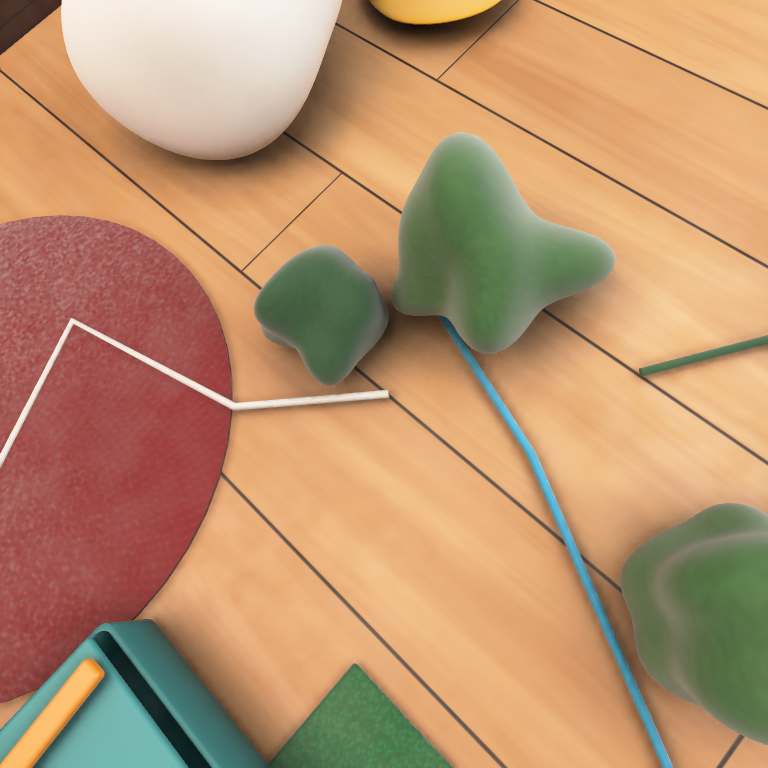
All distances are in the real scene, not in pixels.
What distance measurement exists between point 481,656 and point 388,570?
75 millimetres

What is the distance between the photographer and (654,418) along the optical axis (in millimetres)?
370

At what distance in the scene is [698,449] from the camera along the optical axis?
0.359 m

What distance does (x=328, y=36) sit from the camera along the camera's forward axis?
43.6 centimetres

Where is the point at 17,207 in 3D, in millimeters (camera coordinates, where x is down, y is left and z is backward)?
(-161, 334, -516)

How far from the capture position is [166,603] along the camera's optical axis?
1.236 ft

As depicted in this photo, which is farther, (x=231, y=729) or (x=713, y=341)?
(x=713, y=341)

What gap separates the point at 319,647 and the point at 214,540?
0.100 meters

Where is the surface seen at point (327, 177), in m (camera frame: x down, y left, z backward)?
(-0.173, 0.047, -0.475)

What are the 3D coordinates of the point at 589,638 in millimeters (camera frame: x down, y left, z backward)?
(150, -121, -333)

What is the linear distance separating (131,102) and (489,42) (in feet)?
1.003

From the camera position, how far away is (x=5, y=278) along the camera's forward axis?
0.483m

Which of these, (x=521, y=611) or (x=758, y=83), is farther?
(x=758, y=83)

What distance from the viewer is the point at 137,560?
384mm

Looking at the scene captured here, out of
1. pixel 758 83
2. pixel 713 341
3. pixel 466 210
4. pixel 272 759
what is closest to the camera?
pixel 466 210

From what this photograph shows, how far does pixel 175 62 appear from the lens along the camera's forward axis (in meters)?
0.396

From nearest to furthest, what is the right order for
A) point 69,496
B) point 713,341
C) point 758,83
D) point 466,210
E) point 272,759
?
point 466,210
point 272,759
point 713,341
point 69,496
point 758,83

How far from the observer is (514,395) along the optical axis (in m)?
0.389

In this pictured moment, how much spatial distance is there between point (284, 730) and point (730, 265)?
1.393 ft

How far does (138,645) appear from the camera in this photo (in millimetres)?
332

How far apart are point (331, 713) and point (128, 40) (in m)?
0.463

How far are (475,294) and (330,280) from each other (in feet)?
0.310
